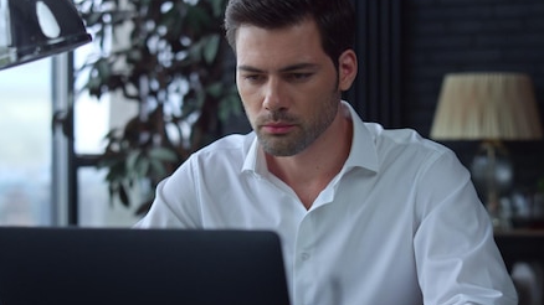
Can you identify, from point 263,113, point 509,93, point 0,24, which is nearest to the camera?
point 0,24

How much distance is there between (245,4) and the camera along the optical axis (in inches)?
131

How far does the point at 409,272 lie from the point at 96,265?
1.52 m

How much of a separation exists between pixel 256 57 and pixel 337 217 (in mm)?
403

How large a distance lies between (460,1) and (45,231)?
6.50 m

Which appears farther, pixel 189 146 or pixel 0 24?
pixel 189 146

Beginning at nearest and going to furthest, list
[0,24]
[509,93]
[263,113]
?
[0,24] < [263,113] < [509,93]

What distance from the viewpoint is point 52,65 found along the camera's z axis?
855cm

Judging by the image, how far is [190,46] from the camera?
8105mm

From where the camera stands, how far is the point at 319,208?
11.6ft

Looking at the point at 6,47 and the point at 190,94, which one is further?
the point at 190,94

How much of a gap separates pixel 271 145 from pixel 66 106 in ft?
17.4

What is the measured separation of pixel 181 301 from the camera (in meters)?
1.96

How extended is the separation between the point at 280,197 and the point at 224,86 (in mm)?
4308

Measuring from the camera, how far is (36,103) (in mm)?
8356

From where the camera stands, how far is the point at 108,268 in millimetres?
2014

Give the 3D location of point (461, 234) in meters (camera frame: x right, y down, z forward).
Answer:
(0.32, 0.14, 3.28)

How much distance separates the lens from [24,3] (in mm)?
2744

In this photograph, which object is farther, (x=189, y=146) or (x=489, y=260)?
(x=189, y=146)

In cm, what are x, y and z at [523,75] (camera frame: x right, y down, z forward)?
(105, -32, 798)

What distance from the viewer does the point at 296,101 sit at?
337 cm

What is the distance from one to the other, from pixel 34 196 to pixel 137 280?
6.51 metres

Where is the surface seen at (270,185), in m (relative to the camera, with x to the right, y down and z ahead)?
(0.00, 0.06, 3.62)
